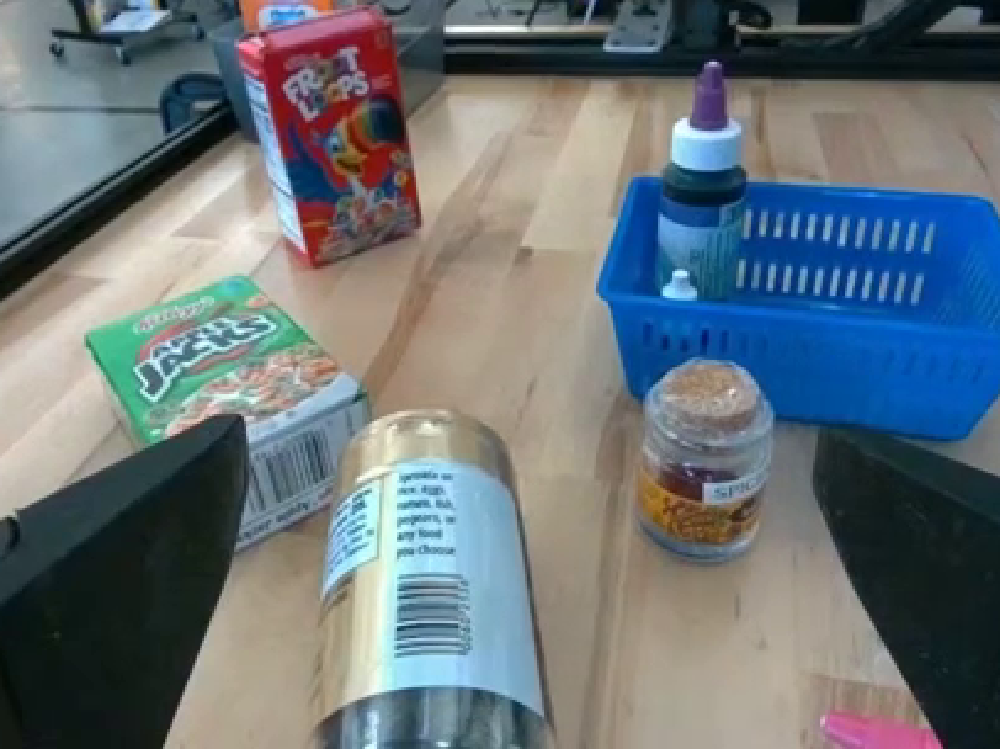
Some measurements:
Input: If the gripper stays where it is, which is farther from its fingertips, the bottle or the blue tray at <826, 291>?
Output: The blue tray
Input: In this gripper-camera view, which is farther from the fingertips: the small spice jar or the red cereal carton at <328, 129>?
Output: The red cereal carton
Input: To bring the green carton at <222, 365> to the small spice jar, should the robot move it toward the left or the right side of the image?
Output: Right
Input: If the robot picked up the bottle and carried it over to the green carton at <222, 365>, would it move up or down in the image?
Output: Down
